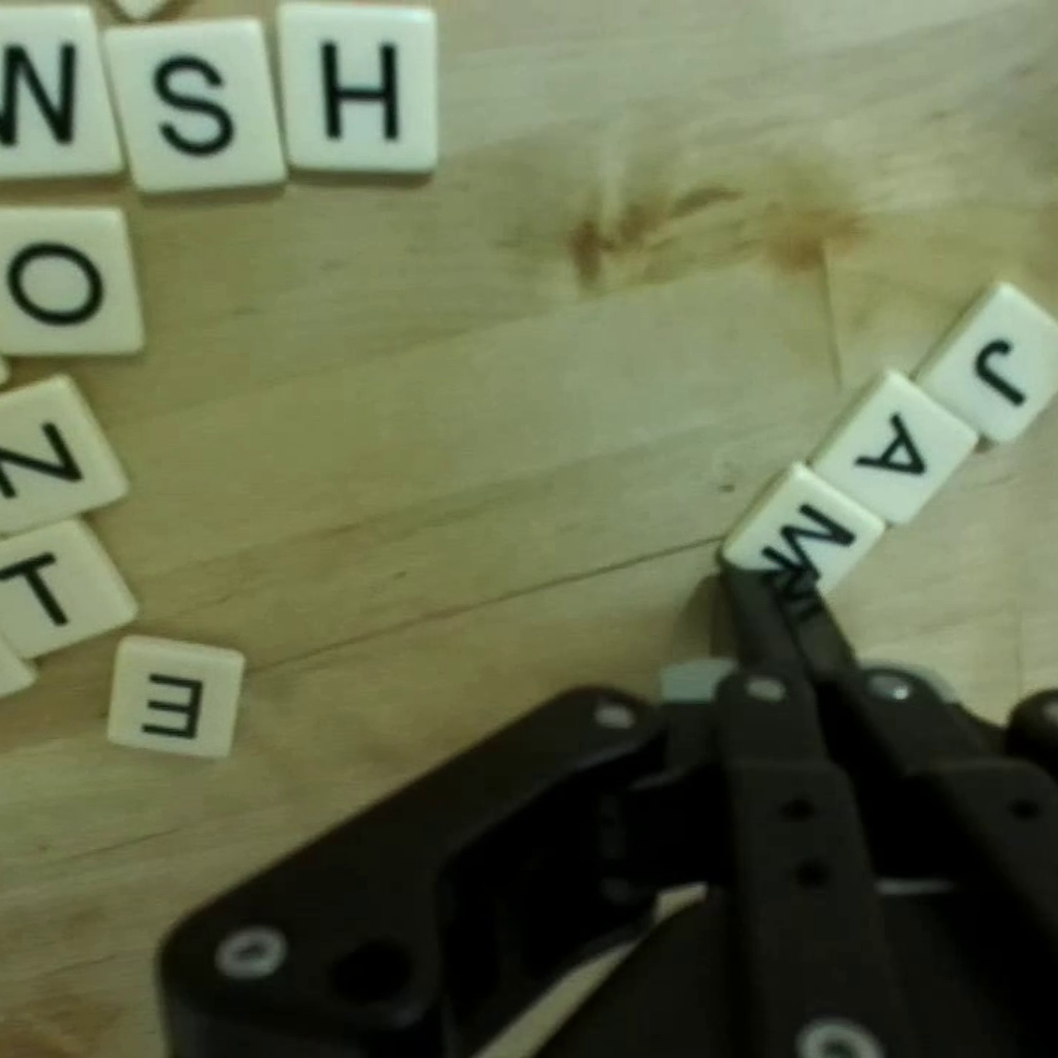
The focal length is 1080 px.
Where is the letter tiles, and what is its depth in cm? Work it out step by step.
Position in the image: (55, 325)
Opposite edges: (54, 208), (57, 354)
Span in the image = √((57 − 54)² + (354 − 208)²) = 146 px
Physical span ≈ 1.9 cm
Depth = focal length × physical span ÷ span in the image = 1080 × 1.9 ÷ 146 = 14.1 cm
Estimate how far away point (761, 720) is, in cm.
12.1
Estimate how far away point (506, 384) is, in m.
0.15
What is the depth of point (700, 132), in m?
0.14
